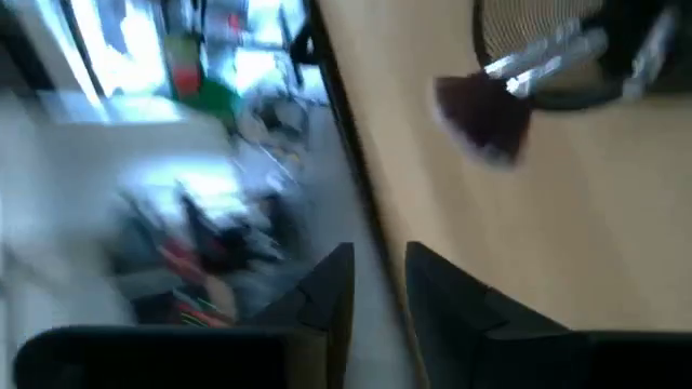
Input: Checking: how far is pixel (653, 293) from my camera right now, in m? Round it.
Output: 0.19
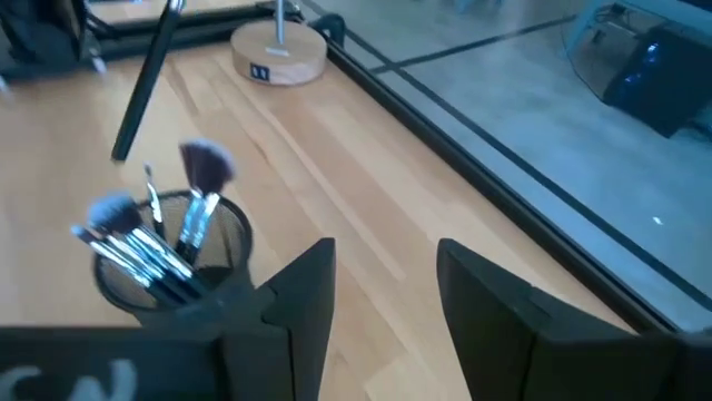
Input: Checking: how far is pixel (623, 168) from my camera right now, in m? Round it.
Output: 2.15
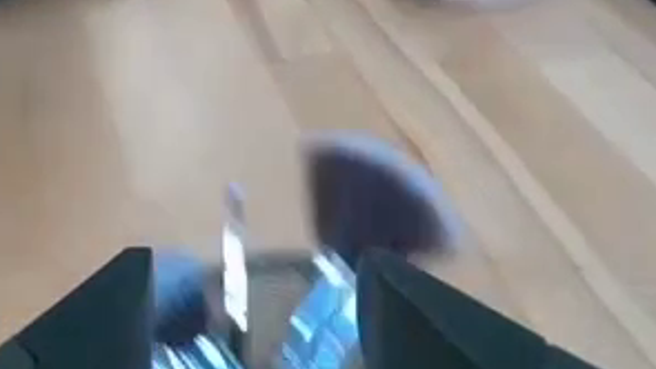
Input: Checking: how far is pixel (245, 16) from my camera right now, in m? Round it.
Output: 0.49
